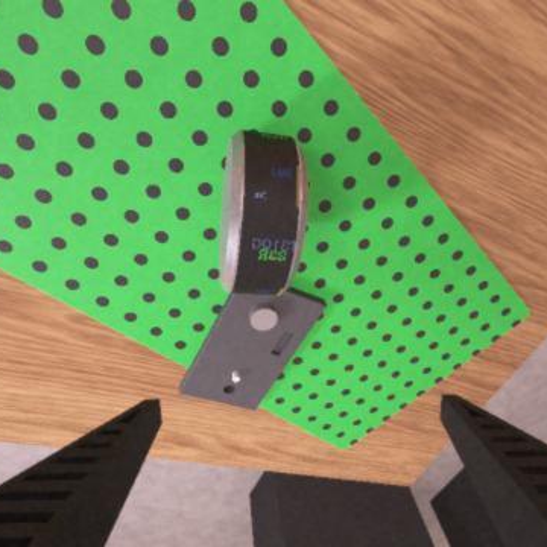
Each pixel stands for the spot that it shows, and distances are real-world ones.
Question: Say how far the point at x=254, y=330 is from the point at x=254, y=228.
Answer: 14.0 cm

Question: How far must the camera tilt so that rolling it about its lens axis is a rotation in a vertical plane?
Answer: 57°

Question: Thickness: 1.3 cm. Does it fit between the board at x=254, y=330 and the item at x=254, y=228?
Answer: yes

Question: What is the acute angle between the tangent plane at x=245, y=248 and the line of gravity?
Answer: 87°

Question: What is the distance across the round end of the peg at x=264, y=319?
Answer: 2.0 cm

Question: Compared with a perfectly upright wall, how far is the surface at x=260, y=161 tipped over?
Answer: 33°

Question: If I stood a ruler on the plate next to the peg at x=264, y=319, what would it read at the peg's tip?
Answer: 0.8 cm

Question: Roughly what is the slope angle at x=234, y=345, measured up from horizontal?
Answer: 0°

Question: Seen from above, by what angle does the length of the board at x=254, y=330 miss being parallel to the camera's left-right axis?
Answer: 62°

